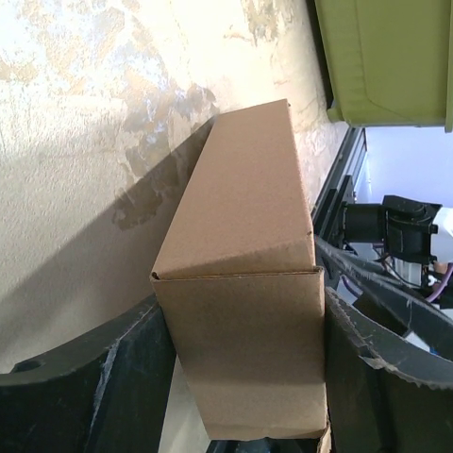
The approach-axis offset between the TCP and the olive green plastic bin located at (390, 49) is 36.3 cm.
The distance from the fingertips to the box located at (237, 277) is 4.3 cm.
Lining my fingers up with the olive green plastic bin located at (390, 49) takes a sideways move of 15.3 cm right.
